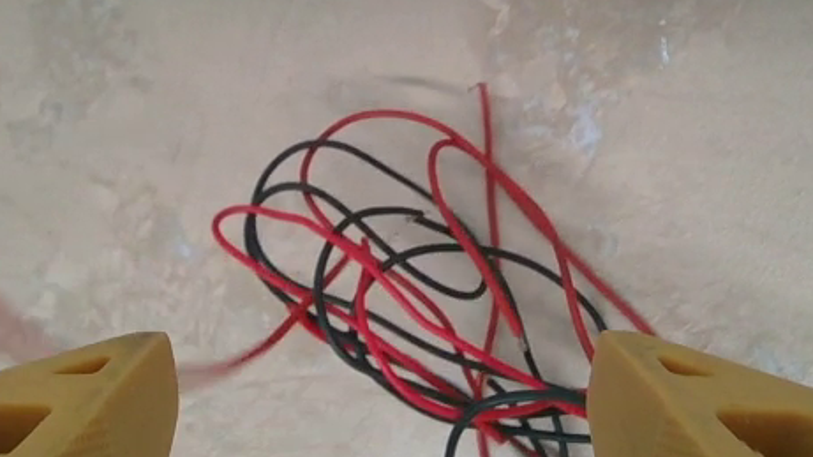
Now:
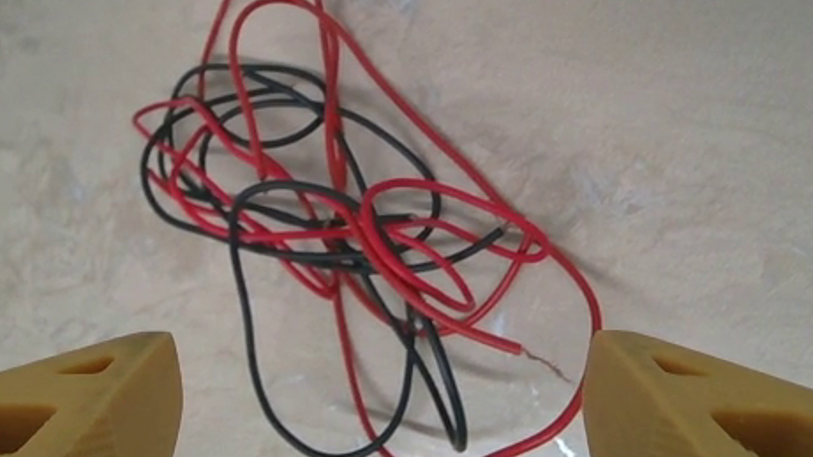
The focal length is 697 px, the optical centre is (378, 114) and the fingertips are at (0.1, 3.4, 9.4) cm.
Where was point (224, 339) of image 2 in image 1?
[344, 434]
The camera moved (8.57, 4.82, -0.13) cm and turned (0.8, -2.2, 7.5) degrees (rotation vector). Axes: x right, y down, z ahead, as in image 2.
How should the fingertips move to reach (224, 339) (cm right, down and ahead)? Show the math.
Same point in image 1: (344, 434)
Lens distortion: small
Corrected for the turn = (344, 434) rotated by (-0.8, 2.2, -7.5) degrees = (414, 446)
Parallax in x = 414 − 224 = 190 px
Pixels from centre = 414 − 378 = 36 px
Depth = (focal length × move right − pixels from centre × move ahead) / parallax = (697 × 8.57 − 36 × (-0.13)) / 190 = (5973.29 − (-4.68)) / 190 = 5977.97 / 190 = 31.5 cm
Right of the camera = (x − centre x) × depth / focal length = (224 − 378) × 31.5 / 697 = -7.0 cm
Down from the camera = (y − centre y) × depth / focal length = (339 − 114) × 31.5 / 697 = 10.2 cm
From the fingertips = (right, down, depth) − fingertips = (-7.0, 10.2, 31.5) − (0.1, 3.4, 9.4) = (-7.1, 6.8, 22.1) cm
Is that point where the fingertips would close? no
